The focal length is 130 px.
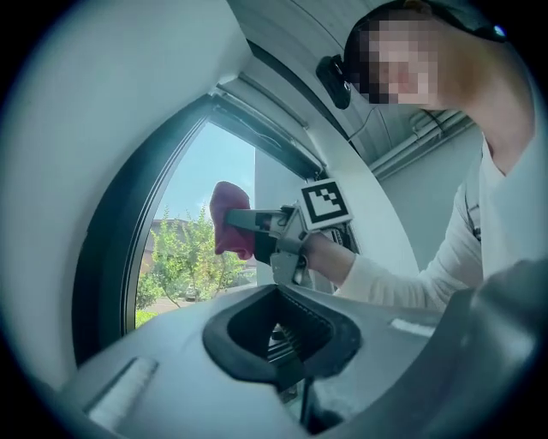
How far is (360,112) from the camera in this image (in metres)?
1.160

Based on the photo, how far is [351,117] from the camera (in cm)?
122.1

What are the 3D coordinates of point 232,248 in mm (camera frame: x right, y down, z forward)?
(-70, 47, 205)

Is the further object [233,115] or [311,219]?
[233,115]

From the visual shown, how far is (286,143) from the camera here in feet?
1.934

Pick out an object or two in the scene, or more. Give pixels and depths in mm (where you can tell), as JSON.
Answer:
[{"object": "cloth", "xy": [224, 227], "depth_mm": 205}, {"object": "glass", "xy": [193, 249]}]

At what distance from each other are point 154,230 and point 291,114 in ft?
8.441

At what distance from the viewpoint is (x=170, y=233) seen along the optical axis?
1889mm

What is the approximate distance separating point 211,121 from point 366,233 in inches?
33.96

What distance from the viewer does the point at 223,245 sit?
199 millimetres

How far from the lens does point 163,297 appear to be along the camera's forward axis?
1.479 meters

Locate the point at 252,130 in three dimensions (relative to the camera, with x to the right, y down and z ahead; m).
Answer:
(-0.098, -0.389, 0.496)

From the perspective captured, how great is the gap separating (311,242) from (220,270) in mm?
2391

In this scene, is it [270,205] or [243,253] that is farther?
[270,205]

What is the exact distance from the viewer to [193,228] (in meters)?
2.163

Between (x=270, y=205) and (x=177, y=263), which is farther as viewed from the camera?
(x=177, y=263)

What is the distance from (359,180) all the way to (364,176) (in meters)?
0.036

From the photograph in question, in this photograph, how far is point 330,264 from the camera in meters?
0.172
